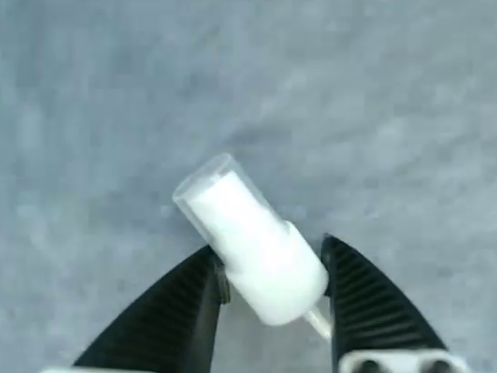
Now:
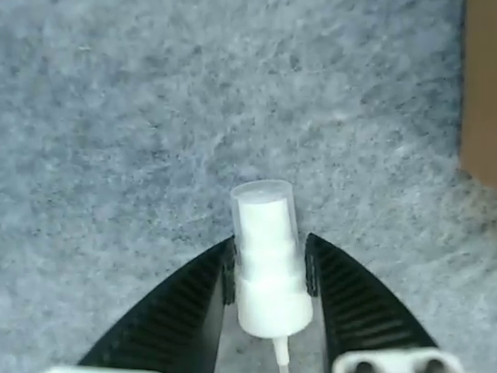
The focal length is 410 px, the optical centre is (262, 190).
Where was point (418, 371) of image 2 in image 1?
on the gripper
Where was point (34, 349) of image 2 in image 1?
[48, 205]
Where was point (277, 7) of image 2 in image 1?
out of view
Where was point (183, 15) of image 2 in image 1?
out of view
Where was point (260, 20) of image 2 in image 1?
out of view
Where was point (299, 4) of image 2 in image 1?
out of view
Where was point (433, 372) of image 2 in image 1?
on the gripper
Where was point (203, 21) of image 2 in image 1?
out of view
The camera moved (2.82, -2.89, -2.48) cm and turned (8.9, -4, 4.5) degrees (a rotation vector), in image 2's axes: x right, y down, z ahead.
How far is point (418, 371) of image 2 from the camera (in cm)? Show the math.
Same point in image 1: it moves with the camera, so can't triangulate
Estimated depth ≈ 7.5 cm
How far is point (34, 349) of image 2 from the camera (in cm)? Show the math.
Same point in image 1: (48, 205)
Lens distortion: small
Corrected for the turn = (48, 205) rotated by (-8.9, 4, -4.5) degrees = (84, 284)
Disparity in y = 284 - 349 = -65 px
Pixels from centre = 284 - 190 = 94 px
Depth = (focal length * move down - pixels from centre * move ahead) / disparity = (410 * (-2.89) - 94 * (-2.48)) / (-65) = (-1184.9 - (-233.12)) / (-65) = -951.78 / (-65) = 14.6 cm
